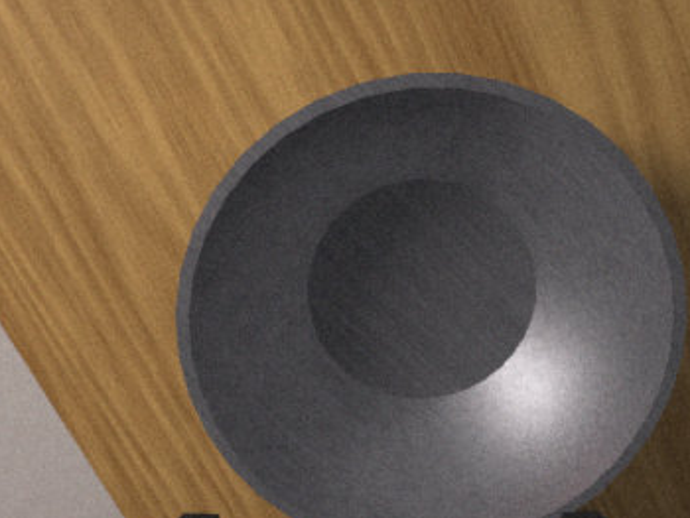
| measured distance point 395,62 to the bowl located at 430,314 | 7 cm |
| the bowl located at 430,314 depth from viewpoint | 22 cm |
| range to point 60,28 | 21 cm |
